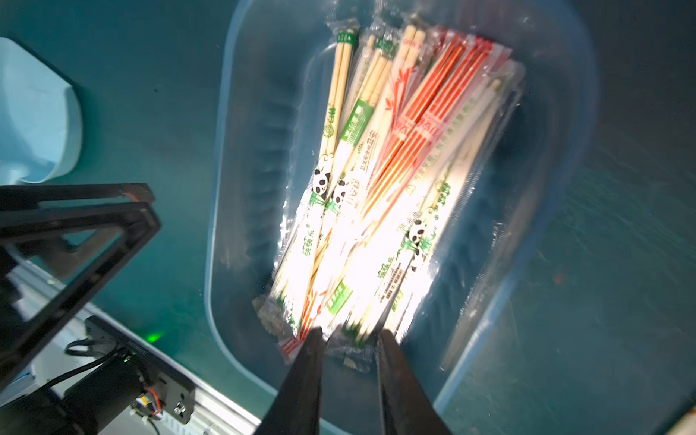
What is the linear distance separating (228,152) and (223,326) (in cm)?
11.9

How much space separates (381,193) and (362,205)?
15 mm

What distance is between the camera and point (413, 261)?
17.4cm

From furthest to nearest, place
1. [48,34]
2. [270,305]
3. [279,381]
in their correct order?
1. [48,34]
2. [270,305]
3. [279,381]

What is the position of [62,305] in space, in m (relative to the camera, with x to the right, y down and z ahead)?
(-0.113, 0.033, 0.098)

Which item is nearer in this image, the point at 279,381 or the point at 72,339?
the point at 279,381

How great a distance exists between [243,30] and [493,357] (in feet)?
0.84

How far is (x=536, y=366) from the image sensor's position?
18.5 cm

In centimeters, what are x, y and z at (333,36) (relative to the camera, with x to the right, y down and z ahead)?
(-1.0, -11.0, 16.0)

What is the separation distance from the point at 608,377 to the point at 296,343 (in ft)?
0.71

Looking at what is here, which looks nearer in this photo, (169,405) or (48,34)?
(48,34)

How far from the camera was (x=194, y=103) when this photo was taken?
21.7 cm

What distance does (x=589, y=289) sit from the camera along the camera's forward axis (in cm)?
16.2

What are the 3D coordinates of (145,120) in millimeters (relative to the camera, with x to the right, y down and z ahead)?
(-199, -89, 239)

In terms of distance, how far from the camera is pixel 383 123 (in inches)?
5.98

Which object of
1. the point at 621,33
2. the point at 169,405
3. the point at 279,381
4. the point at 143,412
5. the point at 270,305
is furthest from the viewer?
the point at 143,412

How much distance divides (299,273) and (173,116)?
18.1 cm

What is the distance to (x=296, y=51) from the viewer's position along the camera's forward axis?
0.16 meters

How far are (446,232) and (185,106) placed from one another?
0.788 feet

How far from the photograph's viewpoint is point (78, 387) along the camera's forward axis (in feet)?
0.97

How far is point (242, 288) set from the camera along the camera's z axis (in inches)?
7.91

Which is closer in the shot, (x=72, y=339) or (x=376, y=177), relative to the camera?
(x=376, y=177)

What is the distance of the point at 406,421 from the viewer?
6.4 cm
